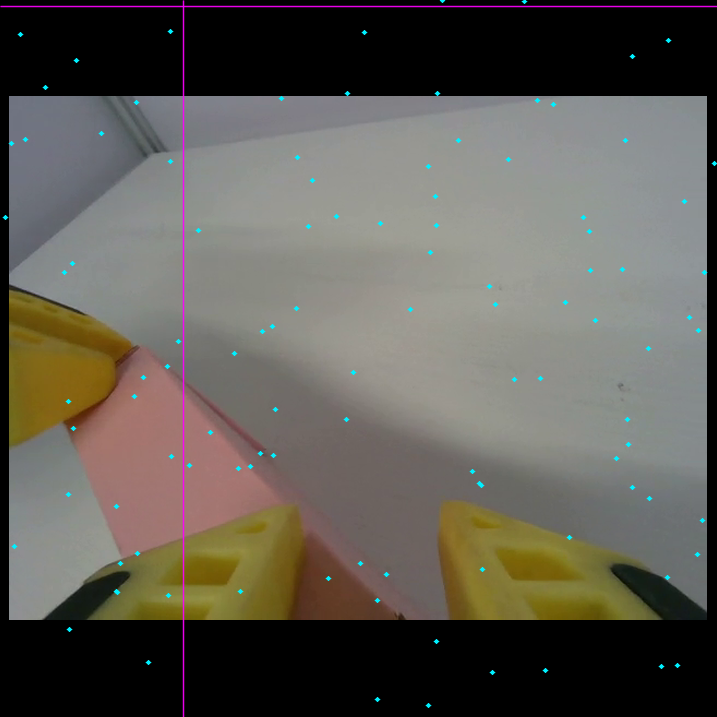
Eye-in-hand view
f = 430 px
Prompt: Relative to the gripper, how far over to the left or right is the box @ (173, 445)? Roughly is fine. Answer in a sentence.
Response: I'd say 6 cm to the left.

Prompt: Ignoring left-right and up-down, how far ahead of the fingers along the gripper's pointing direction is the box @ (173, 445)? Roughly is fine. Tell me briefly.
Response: The box @ (173, 445): 4 cm.

